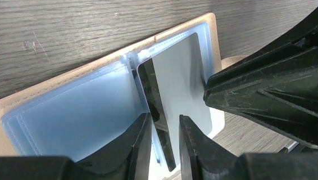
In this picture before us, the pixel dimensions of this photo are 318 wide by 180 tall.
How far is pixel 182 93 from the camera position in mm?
168

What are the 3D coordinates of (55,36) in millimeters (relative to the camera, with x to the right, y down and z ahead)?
(-47, -25, 114)

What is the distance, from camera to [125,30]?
0.14 metres

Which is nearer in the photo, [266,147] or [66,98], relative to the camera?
[66,98]

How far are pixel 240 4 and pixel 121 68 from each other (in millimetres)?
121

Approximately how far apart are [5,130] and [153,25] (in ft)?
0.30

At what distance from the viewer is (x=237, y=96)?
15.5 centimetres

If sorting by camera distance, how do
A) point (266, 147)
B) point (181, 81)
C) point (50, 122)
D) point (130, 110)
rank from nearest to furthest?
point (50, 122) < point (130, 110) < point (181, 81) < point (266, 147)

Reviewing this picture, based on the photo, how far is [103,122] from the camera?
5.29 inches

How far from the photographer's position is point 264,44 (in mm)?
234

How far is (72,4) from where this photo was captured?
11.5 cm

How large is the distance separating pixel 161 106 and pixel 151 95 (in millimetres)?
12

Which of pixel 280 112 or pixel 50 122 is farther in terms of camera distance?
pixel 280 112

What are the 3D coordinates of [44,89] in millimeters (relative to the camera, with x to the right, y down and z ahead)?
(-52, 0, 113)

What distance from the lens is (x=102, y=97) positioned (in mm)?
131

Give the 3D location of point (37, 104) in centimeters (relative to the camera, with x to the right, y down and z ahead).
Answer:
(-5.5, 0.6, 11.1)

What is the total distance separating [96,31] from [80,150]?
0.205 ft

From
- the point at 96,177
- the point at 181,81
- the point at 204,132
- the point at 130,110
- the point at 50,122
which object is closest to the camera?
the point at 96,177

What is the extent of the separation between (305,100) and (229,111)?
47 millimetres

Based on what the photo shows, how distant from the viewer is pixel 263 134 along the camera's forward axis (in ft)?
0.94

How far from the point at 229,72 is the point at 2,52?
12.8 centimetres

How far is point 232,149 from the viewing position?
24.7 centimetres
